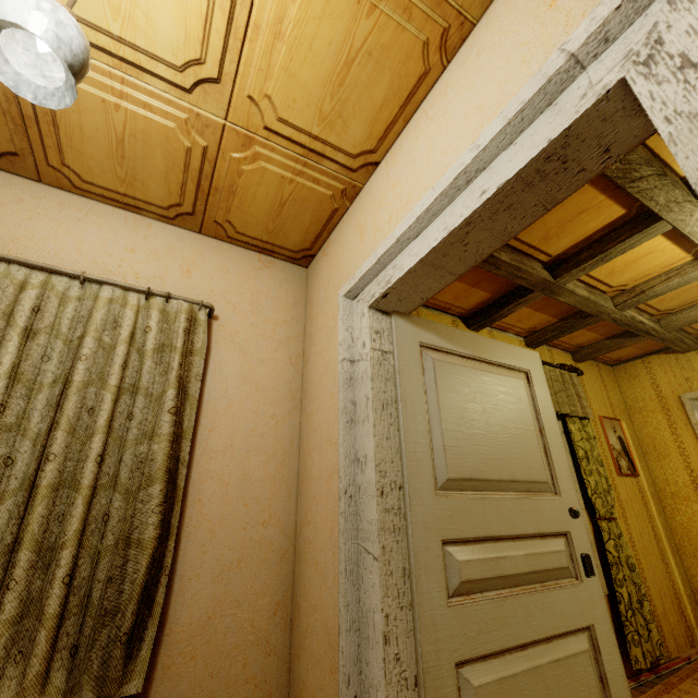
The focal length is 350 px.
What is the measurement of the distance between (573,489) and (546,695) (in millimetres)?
889

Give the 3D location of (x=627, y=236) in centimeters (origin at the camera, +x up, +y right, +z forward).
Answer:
(73, 181, 226)

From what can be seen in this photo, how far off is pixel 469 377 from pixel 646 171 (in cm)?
140

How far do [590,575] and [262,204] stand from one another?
2.59 m

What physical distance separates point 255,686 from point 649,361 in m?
5.00

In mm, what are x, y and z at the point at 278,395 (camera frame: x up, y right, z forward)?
(-286, -435, 2156)

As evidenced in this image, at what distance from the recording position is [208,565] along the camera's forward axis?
1660 mm

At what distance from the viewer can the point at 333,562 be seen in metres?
1.50

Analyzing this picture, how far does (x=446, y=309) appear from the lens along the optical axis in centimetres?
323

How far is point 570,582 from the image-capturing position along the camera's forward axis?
5.23 feet

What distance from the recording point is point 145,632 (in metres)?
1.39

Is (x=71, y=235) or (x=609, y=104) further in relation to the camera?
(x=71, y=235)

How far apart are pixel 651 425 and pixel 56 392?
548cm

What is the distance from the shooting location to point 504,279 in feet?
9.29

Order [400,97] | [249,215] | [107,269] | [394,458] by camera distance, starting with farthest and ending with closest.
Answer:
[249,215] → [107,269] → [400,97] → [394,458]

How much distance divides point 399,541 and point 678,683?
10.8 ft

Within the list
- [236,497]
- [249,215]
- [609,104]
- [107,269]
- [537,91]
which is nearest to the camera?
[609,104]

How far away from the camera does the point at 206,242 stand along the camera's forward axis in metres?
2.32

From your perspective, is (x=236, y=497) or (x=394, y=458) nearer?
(x=394, y=458)

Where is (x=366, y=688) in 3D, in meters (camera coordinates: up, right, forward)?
(-1.11, 0.06, 1.14)

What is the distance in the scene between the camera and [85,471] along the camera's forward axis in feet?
4.86

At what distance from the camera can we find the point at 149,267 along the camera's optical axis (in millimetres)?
2068

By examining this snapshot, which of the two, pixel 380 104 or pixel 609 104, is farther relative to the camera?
pixel 380 104
